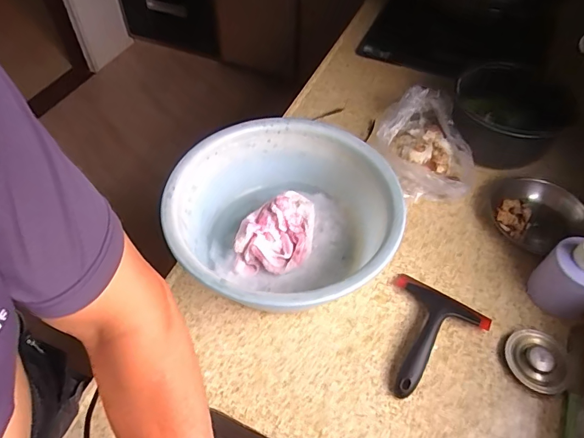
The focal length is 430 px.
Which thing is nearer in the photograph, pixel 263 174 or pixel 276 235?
pixel 276 235

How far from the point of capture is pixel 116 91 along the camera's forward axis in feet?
6.743

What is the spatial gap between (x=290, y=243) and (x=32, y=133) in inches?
17.55

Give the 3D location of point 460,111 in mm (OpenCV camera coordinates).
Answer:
(290, -186, 745)

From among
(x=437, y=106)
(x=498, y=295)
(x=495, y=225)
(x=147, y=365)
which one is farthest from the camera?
(x=437, y=106)

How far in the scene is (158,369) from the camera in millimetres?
316

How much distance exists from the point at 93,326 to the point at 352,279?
1.004 ft

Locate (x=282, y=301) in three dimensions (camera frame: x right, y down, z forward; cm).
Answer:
(-1.1, 9.5, 49.8)

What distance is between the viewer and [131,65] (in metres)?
2.161

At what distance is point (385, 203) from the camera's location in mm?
642

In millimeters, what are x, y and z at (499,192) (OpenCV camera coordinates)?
(358, -45, 750)

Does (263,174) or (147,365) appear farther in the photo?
(263,174)

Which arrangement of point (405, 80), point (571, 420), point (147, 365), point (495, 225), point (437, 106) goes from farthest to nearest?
point (405, 80) → point (437, 106) → point (495, 225) → point (571, 420) → point (147, 365)

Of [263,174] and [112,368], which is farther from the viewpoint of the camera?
[263,174]

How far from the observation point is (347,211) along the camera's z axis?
71.1 cm

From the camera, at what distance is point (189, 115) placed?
6.115 ft

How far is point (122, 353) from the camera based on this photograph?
0.306m

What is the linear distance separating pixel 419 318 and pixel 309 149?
313mm

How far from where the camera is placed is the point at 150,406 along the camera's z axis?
0.320 meters

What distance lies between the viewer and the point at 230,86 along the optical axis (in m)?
2.083

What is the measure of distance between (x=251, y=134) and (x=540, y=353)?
51.4 cm

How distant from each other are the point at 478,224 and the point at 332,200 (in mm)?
246

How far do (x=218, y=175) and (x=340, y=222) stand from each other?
8.48 inches
